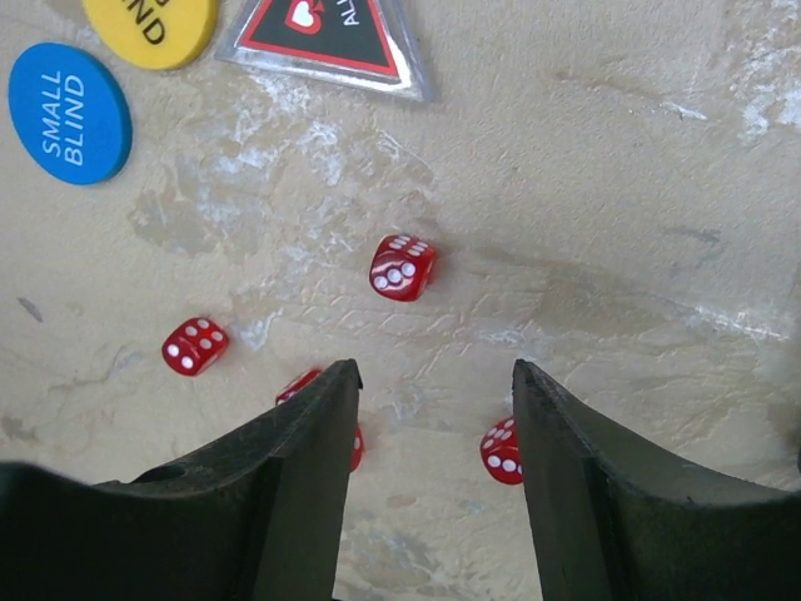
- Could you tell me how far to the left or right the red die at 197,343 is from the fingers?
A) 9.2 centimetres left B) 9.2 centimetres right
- A)
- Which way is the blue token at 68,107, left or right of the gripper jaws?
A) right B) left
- B)
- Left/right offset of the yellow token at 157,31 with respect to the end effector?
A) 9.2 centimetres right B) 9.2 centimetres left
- B)
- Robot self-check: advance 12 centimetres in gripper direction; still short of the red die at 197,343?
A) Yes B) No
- B)
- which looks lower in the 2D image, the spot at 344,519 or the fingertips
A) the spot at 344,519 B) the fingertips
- A)
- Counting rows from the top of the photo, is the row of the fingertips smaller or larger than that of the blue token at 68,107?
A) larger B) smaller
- A)
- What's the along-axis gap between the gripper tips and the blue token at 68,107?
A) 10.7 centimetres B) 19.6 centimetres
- A)
